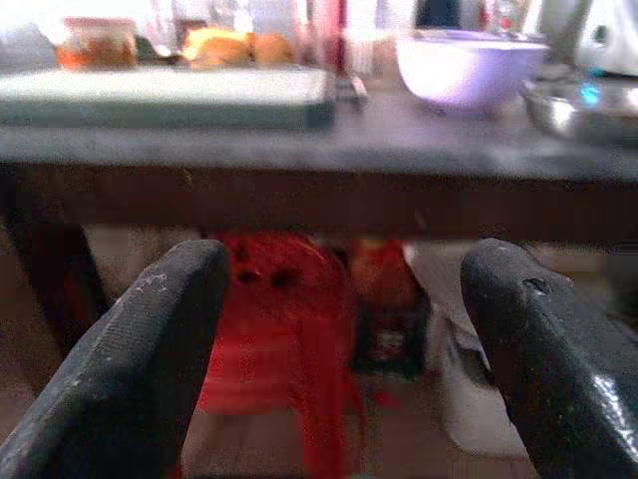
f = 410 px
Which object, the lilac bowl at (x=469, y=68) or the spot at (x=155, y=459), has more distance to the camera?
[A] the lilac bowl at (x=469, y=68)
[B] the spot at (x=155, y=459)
A
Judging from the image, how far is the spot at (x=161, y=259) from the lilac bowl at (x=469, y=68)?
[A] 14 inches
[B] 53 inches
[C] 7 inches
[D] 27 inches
A
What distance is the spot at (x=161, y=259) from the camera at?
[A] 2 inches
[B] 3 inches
B
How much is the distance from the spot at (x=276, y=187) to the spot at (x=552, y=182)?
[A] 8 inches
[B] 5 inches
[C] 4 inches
A
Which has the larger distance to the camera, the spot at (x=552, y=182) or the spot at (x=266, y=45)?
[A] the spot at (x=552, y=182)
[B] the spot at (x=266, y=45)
B
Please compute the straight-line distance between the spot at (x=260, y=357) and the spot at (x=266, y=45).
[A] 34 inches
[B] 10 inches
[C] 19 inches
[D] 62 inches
C
